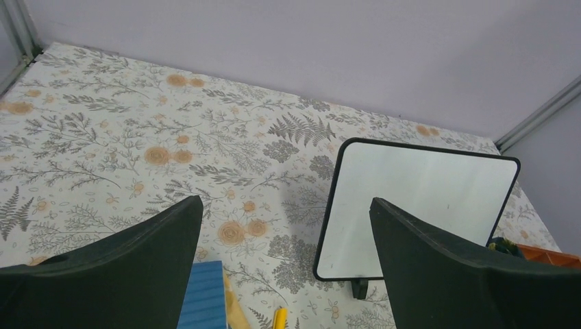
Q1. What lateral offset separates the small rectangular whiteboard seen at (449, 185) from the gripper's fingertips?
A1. Right by 22.1cm

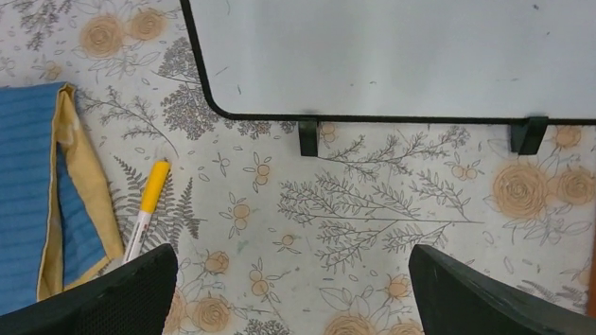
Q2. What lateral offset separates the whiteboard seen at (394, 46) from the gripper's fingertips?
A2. Right by 6.0cm

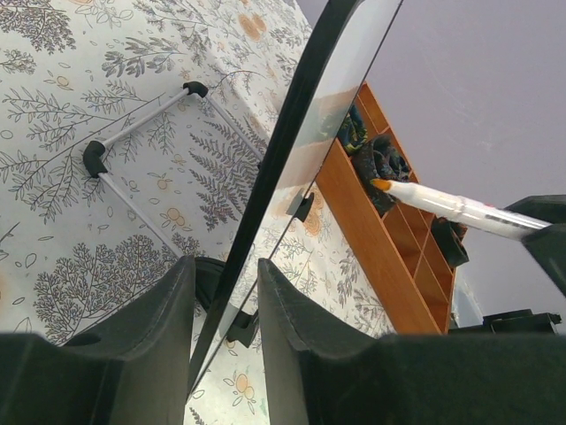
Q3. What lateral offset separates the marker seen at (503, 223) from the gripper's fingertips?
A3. Right by 10.3cm

